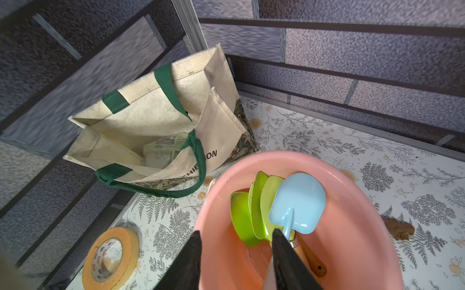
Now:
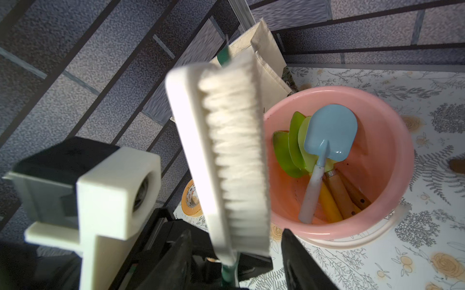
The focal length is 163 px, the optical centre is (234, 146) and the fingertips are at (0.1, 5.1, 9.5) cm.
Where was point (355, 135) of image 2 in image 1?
[323, 210]
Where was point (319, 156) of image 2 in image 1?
[285, 227]
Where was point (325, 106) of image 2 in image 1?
[294, 174]
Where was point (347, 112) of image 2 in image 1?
[316, 184]
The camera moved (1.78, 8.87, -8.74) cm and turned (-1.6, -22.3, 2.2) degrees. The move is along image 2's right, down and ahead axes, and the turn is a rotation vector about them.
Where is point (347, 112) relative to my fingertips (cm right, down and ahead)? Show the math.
Same point in image 1: (316, 184)
Lens distortion: small
Corrected for the turn = (316, 184) rotated by (1.6, 22.3, -2.2) degrees = (422, 186)
Disparity in x = 422 - 347 = 75 px
Pixels from centre = 422 - 234 = 188 px
Depth = (focal length × move right - pixels from centre × move ahead) / disparity = (163 × 1.78 - 188 × (-8.74)) / 75 = (290.14 - (-1643.12)) / 75 = 1933.26 / 75 = 25.8 cm
Right of the camera ≈ 17.9 cm
Down from the camera ≈ -5.0 cm
From the fingertips = (right, down, depth) - fingertips = (17.9, -5.0, 25.8) - (0.1, 5.1, 9.5) = (17.8, -10.1, 16.3) cm
Between the fingers? no
